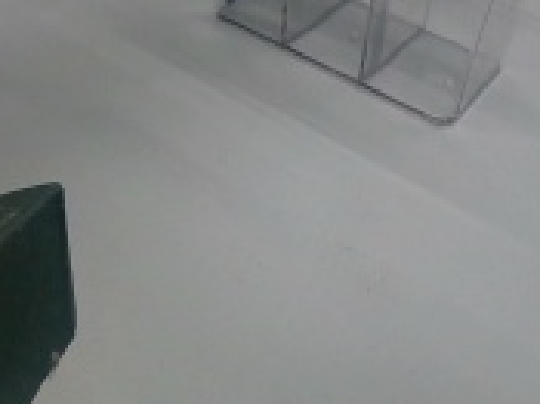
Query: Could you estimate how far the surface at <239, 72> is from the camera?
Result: 0.290 m.
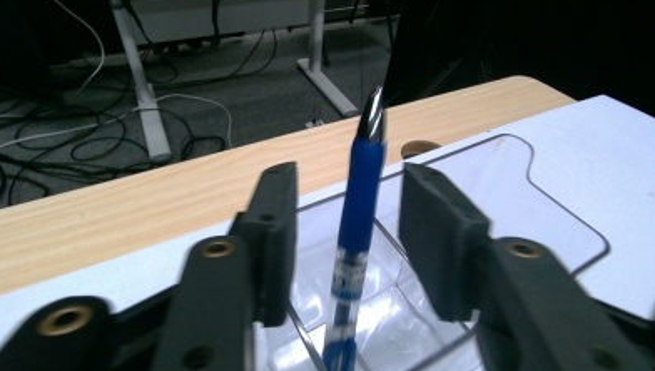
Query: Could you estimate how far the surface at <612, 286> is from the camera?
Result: 0.232 m.
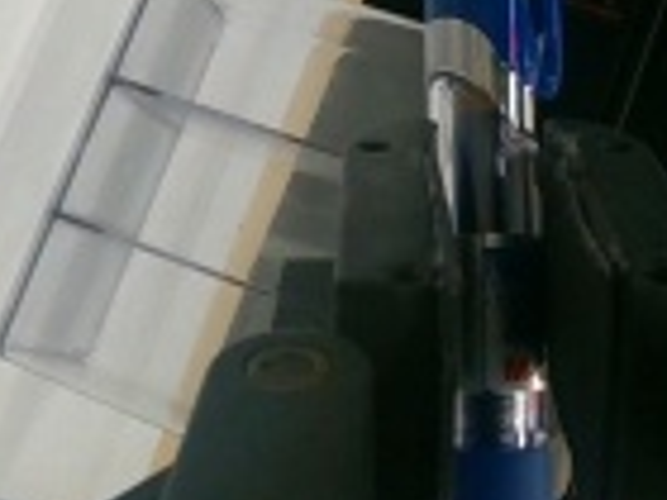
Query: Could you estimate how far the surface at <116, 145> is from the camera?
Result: 0.298 m.
